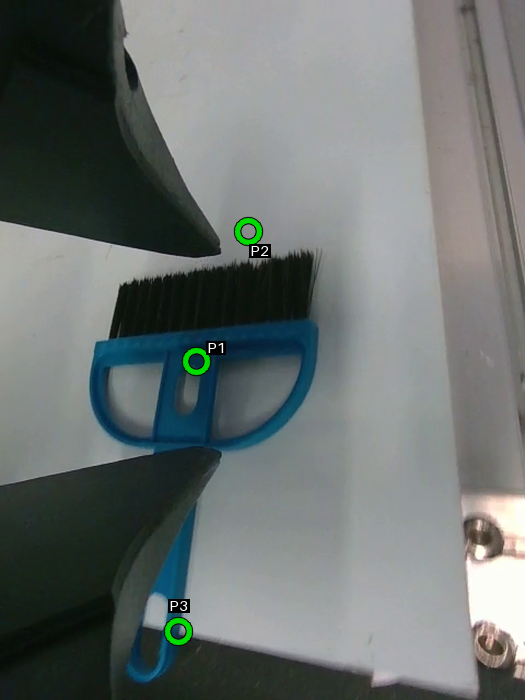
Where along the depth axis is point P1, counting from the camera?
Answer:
roughly 17.7 centimetres
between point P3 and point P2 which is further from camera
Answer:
point P2
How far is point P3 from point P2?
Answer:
roughly 16.3 centimetres
